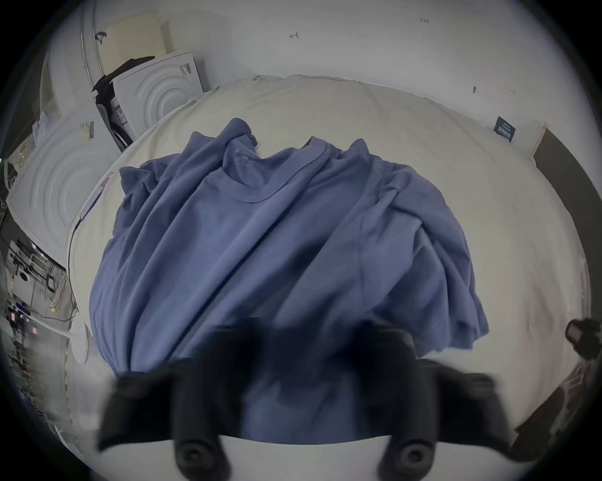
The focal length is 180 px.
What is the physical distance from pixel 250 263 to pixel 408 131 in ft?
1.105

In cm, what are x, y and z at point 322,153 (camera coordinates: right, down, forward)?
(2.7, -11.0, 20.5)

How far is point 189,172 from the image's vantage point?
0.210 meters

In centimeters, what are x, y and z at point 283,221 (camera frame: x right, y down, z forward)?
(-1.8, -2.0, 17.6)

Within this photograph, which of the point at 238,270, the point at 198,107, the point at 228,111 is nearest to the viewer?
the point at 238,270

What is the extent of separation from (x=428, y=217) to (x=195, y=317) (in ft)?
0.825

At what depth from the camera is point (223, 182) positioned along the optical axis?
204 millimetres

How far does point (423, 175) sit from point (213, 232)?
259mm

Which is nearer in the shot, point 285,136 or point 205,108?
point 285,136

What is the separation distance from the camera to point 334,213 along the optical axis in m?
0.179

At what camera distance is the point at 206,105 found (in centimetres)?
42.0

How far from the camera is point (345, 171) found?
0.663ft

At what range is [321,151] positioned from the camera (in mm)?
205

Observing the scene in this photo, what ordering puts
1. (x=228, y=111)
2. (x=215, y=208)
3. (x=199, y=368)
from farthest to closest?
(x=228, y=111) → (x=215, y=208) → (x=199, y=368)

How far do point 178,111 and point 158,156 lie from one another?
35.6 cm

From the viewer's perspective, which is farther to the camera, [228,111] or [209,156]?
[228,111]

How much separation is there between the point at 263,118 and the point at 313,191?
220 millimetres

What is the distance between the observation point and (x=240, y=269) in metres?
0.155

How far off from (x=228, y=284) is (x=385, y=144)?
270 millimetres

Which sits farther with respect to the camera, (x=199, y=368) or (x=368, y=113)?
(x=368, y=113)

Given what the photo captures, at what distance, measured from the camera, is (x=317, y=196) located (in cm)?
18.8

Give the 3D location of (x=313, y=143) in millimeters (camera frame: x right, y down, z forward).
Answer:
(17, -131, 217)

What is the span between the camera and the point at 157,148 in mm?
291
